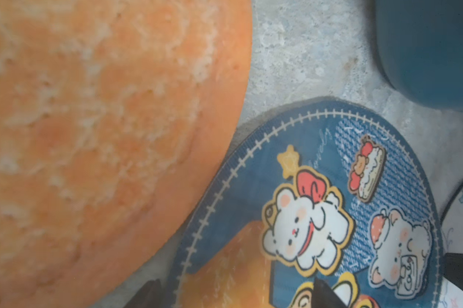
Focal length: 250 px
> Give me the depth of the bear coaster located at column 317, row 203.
about 11.8 centimeters
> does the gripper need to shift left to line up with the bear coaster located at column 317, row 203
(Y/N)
N
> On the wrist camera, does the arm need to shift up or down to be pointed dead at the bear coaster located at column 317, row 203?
up
